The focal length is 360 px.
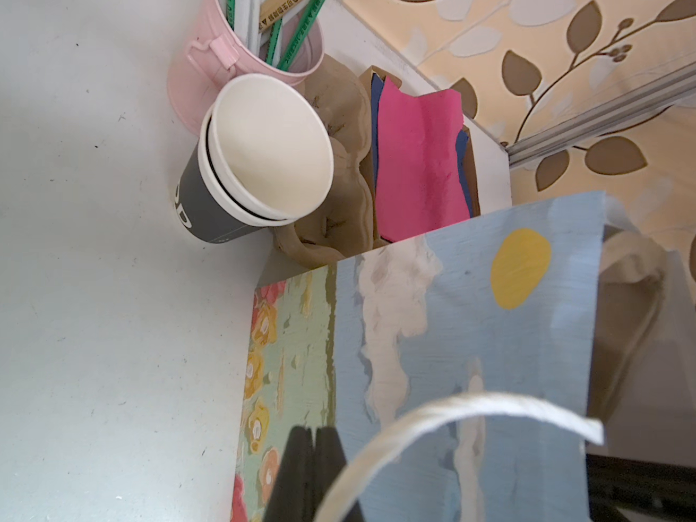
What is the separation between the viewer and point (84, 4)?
26.6 cm

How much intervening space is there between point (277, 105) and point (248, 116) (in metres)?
0.02

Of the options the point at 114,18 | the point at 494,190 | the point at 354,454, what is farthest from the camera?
the point at 494,190

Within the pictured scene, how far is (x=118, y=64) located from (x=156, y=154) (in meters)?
0.08

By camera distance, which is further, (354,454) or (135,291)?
(135,291)

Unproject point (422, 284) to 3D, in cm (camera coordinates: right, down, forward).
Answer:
(3.2, 0.9, 16.3)

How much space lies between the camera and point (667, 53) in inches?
23.40

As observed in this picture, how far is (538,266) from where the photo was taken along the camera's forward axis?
4.96 inches

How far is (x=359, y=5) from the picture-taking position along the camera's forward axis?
526 millimetres

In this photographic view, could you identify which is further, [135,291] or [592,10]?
[592,10]

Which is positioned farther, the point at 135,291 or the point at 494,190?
the point at 494,190

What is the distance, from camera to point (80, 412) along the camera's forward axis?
0.22 meters

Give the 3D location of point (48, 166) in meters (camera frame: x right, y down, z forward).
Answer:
(-0.213, -0.063, 0.231)

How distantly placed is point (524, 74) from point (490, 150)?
0.426 feet

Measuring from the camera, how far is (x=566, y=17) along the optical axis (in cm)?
54.5

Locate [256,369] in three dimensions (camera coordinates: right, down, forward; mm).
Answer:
(-75, 82, 285)

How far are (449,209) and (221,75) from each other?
0.30 metres

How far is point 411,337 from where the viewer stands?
0.531 ft

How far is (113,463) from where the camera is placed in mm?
230

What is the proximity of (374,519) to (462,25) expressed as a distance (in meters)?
0.62

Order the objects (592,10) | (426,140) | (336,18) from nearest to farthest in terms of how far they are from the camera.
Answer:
(426,140) → (336,18) → (592,10)

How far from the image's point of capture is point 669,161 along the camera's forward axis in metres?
0.63

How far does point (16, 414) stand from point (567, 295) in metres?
0.29
